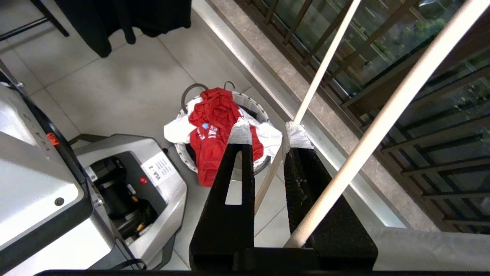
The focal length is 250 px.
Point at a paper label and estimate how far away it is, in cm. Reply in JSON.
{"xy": [157, 167], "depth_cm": 95.9}
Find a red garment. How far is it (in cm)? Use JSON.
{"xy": [215, 115], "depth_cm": 91.2}
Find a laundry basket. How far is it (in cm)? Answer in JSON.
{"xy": [244, 101], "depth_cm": 102.6}
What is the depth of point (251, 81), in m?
1.35
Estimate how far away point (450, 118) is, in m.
0.78
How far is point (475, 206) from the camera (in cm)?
89.5
